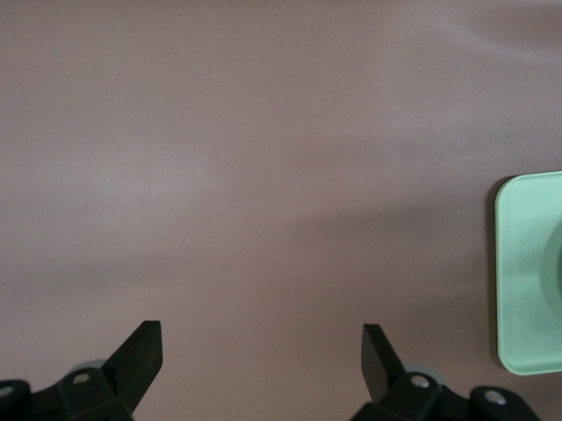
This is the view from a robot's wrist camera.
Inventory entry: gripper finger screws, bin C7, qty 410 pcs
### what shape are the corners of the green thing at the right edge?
rounded

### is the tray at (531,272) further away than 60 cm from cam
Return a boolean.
False

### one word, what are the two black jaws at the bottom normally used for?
Gripping

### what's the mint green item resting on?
It's resting on a smooth, slightly shiny pinkish-brown surface.

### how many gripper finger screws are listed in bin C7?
410 pcs

